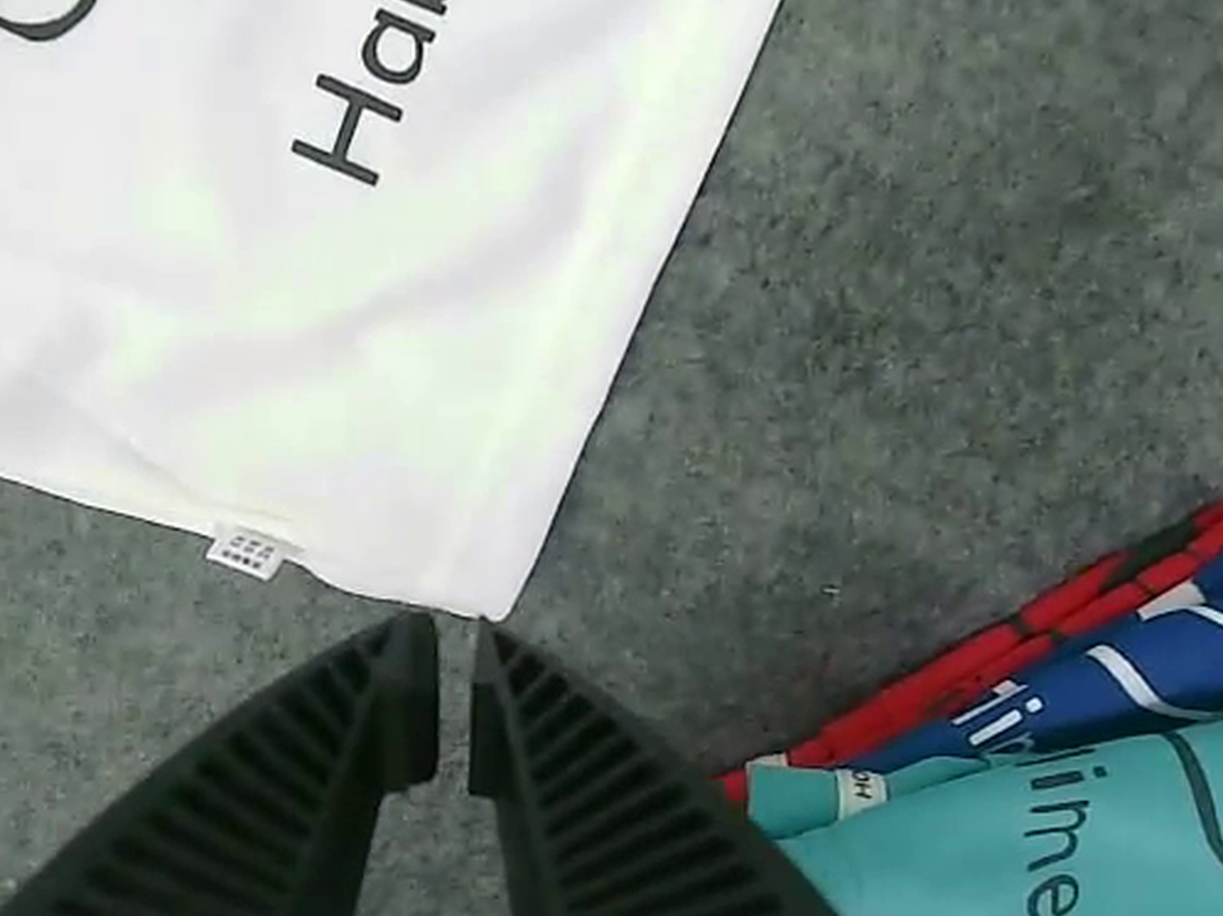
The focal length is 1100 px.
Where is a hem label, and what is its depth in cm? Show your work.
Location: (246, 546)
Opposite edges: (213, 541), (280, 565)
Span in pixels = √((280 - 213)² + (565 - 541)²) = 71 px
Actual span ≈ 1.6 cm
Depth = focal length · actual span / span in pixels = 1100 · 1.6 / 71 = 24.8 cm
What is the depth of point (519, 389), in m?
0.24
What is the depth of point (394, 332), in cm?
23.8
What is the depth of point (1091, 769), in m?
0.23
